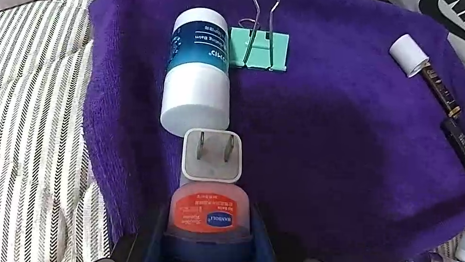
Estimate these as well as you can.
From the lens, the purple towel is about 0.174 m away.
From the lens, the orange label at (202, 213) is about 0.109 m away.
The orange label at (202, 213) measures 0.015 m across.
At full length, the orange label at (202, 213) measures close to 0.024 m.
